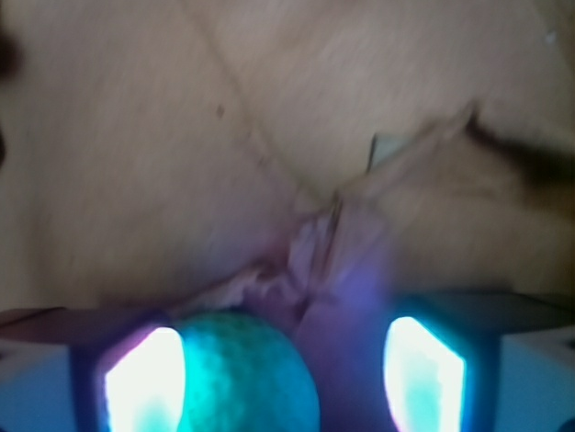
(1) what is distance of the spot at pixel column 318, row 82 to the camera
Roughly is fine. Tell me briefly.
Solution: Maybe 7 cm.
(2) Does the spot at pixel column 434, row 95 fall at a range of less than 3 cm from the camera? Reply YES or NO.
Solution: NO.
(3) Say the depth of the spot at pixel column 204, row 171. Roughly is fine. Tell me briefly.
Solution: 7 cm.
(4) Distance of the spot at pixel column 362, row 249 from the lens? Roughly is fine. Tell me briefly.
Solution: It's 8 cm away.
(5) Estimate how far from the lens the spot at pixel column 43, row 230 is. Roughly is fine. Tell me briefly.
Solution: It's 7 cm away.
(6) what depth is the spot at pixel column 38, row 214 at
Roughly is fine. Tell me briefly.
Solution: The camera is 7 cm from the spot at pixel column 38, row 214.
(7) How long would a straight line from the spot at pixel column 434, row 95 to the spot at pixel column 38, row 214 be? Roughly is fine. Tell me briefly.
Solution: About 10 cm.
(8) Is the spot at pixel column 104, row 123 less than 4 cm out from the lens? Reply YES or NO.
Solution: NO.
